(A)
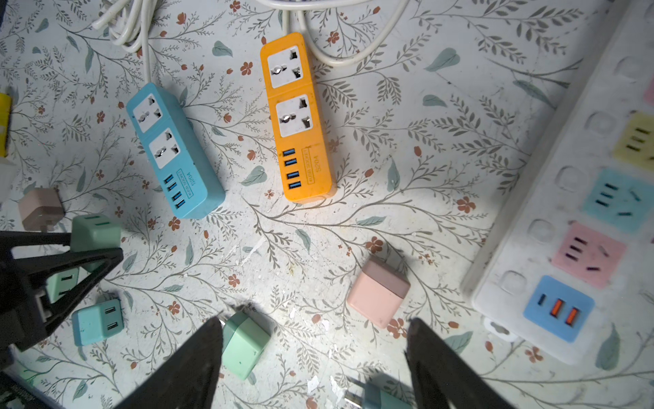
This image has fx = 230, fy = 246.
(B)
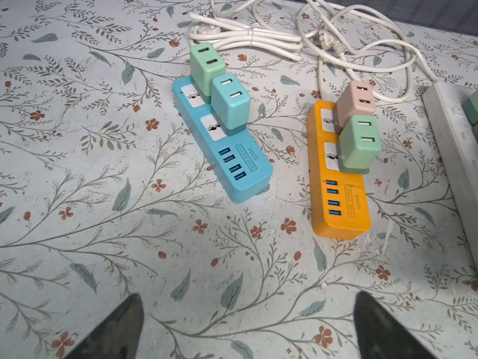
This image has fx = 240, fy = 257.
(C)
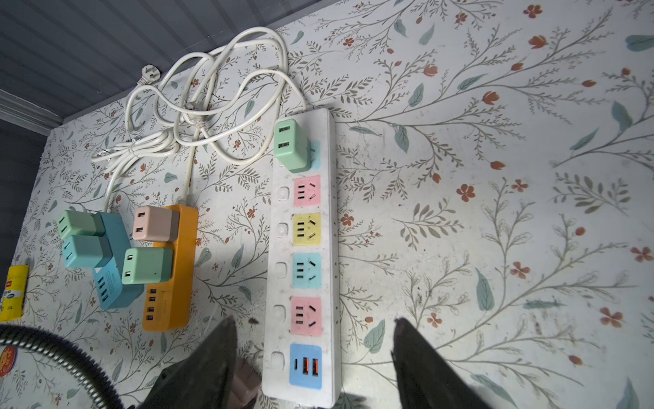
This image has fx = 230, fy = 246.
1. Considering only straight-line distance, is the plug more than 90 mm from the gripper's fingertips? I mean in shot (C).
Yes
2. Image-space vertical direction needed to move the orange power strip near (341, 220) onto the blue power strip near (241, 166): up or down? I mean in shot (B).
up
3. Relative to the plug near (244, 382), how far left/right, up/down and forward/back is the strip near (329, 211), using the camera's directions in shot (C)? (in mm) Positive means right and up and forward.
(+92, +173, +6)
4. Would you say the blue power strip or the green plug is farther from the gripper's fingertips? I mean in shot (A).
blue power strip
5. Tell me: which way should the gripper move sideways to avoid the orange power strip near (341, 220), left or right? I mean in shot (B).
left
